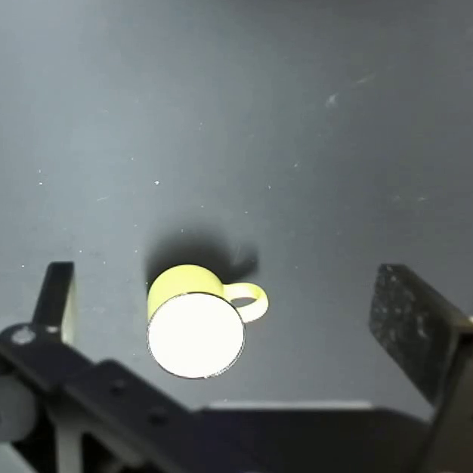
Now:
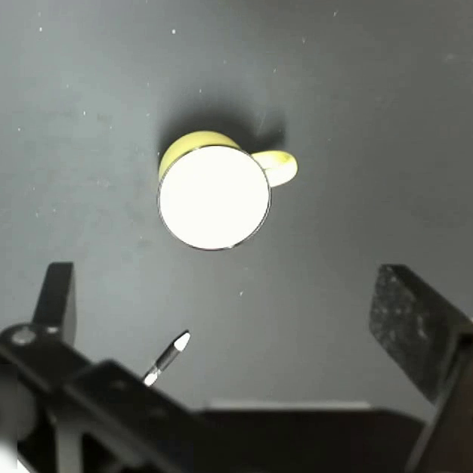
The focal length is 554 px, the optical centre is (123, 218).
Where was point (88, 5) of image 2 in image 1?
[81, 164]
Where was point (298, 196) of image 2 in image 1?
[272, 315]
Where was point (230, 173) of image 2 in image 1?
[208, 315]
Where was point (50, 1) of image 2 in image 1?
[48, 162]
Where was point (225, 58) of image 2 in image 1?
[202, 203]
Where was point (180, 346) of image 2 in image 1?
hidden
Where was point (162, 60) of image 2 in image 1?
[147, 206]
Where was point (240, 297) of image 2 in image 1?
[225, 402]
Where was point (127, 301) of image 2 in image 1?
hidden
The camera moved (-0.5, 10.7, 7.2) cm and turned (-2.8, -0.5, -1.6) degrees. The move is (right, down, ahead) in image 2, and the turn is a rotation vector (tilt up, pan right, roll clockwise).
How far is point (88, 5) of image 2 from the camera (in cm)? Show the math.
Same point in image 1: (81, 164)
Lens distortion: small
Corrected for the turn = (81, 164) rotated by (2.8, 0.5, 1.6) degrees = (88, 135)
Disparity in y = 135 − 5 = 130 px
Pixels from centre = 135 − 218 = -83 px
Depth = (focal length × move down − pixels from centre × move ahead) ÷ disparity = (554 × 10.7 − (-83) × 7.2) ÷ 130 = (5927.8 − (-597.6)) ÷ 130 = 6525.4 ÷ 130 = 50.2 cm
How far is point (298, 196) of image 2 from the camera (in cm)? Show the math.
Same point in image 1: (272, 315)
Lens distortion: small
Corrected for the turn = (272, 315) rotated by (2.8, 0.5, 1.6) degrees = (274, 292)
Disparity in y = 292 − 196 = 96 px
Pixels from centre = 292 − 218 = 74 px
Depth = (focal length × move down − pixels from centre × move ahead) ÷ disparity = (554 × 10.7 − 74 × 7.2) ÷ 96 = (5927.8 − 532.8) ÷ 96 = 5395 ÷ 96 = 56.2 cm
